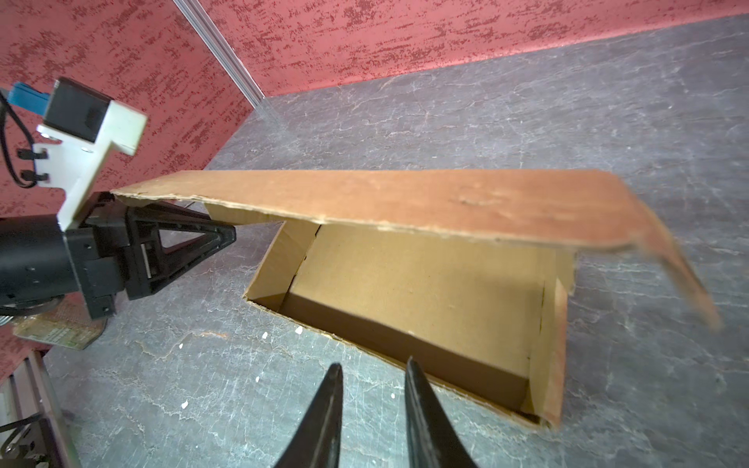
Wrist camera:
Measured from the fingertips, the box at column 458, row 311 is 17 centimeters away.
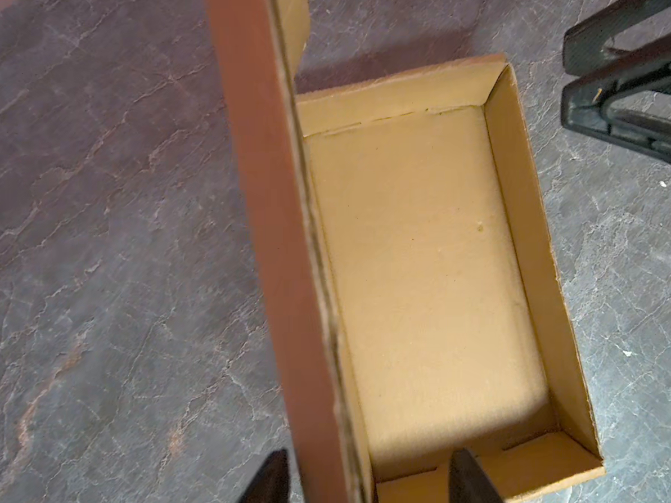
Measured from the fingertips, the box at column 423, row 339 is 22 centimeters away.
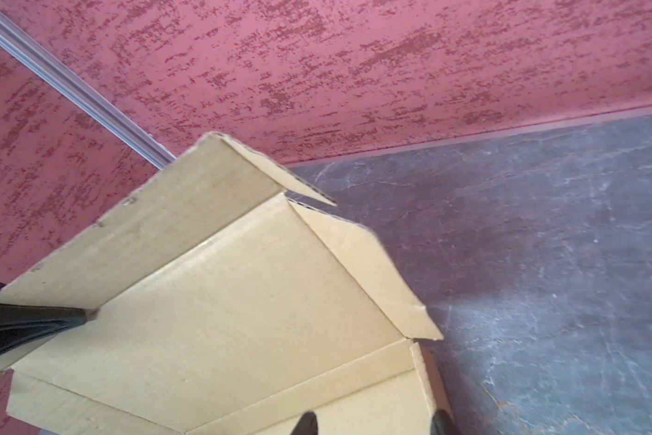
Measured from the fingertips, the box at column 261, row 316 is 15 centimeters away.
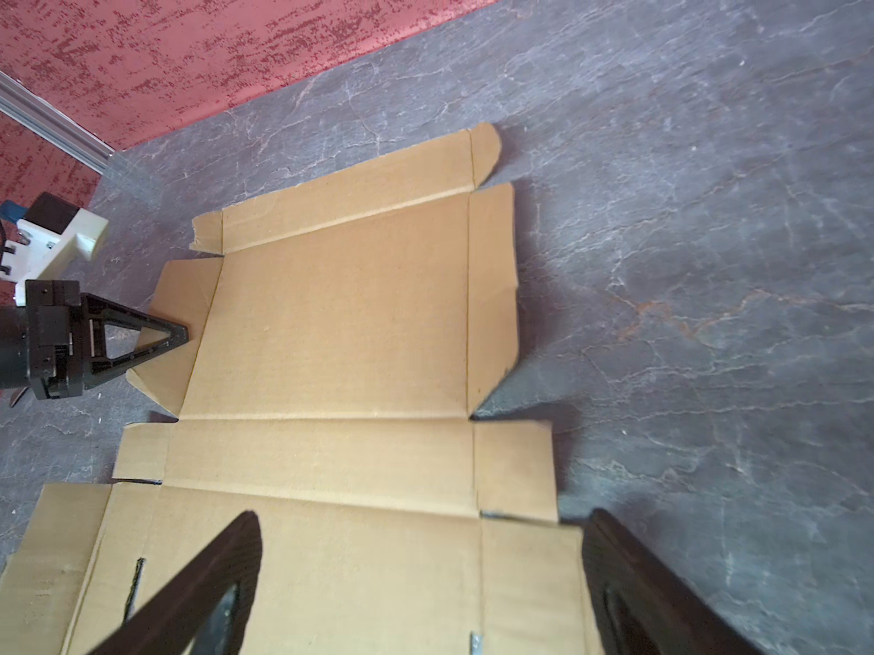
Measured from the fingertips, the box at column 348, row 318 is 21 centimeters away.
